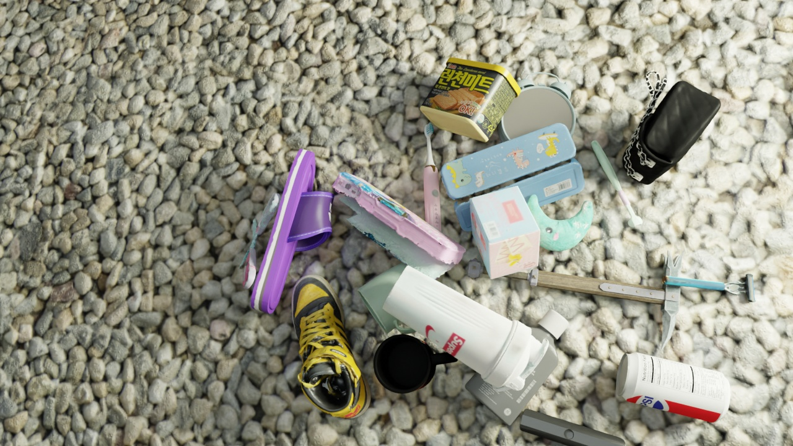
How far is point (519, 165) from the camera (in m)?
0.867
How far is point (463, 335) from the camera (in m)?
0.745
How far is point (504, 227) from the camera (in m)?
0.817
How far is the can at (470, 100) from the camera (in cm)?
92.4
